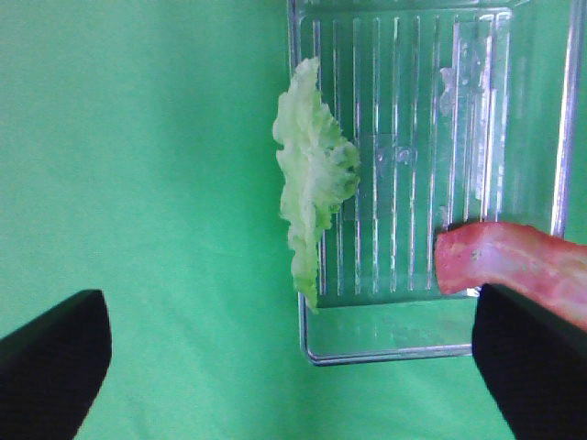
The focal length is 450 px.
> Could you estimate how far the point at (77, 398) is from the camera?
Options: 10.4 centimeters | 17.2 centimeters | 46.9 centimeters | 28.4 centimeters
10.4 centimeters
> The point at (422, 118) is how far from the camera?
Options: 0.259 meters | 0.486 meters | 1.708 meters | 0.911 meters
0.259 meters
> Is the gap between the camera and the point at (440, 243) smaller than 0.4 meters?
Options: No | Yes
Yes
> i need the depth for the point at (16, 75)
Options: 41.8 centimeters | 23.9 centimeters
23.9 centimeters
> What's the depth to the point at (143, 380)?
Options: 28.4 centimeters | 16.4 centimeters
28.4 centimeters
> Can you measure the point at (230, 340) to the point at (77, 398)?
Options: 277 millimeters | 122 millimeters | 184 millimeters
184 millimeters
